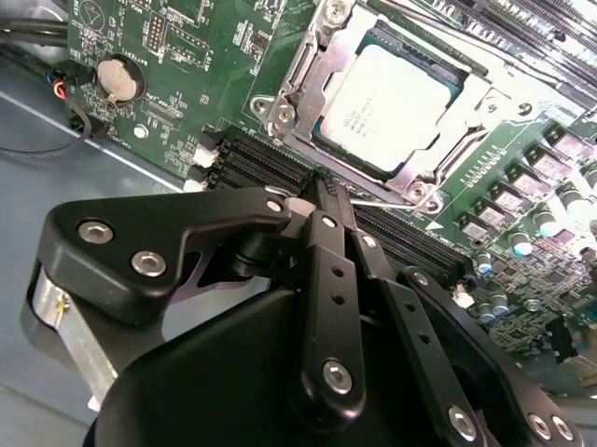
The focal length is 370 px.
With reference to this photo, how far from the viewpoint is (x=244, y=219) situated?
103mm

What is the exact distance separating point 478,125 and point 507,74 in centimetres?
2.1

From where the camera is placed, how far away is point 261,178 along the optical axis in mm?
192

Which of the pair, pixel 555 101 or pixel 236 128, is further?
pixel 236 128

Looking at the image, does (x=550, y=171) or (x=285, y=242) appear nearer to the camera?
(x=285, y=242)

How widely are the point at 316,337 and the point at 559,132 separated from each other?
0.452ft

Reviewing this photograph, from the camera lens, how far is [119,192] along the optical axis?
7.42 inches

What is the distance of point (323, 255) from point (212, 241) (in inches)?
1.16

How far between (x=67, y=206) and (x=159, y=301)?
0.028 meters

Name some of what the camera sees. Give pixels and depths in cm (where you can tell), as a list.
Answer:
- point (324,186): 15.5 cm
- thin wire lever (378,201)

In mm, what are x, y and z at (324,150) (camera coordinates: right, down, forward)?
(12, -32, 171)

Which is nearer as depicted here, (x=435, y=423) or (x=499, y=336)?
(x=435, y=423)

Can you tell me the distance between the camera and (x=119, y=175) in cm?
19.5

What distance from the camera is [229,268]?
113 mm

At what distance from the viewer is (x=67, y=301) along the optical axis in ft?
0.232

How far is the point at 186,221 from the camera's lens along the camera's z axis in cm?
9.0

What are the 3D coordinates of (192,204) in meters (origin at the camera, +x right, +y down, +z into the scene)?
(-0.027, -0.004, 0.097)

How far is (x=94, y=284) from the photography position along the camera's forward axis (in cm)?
6.8
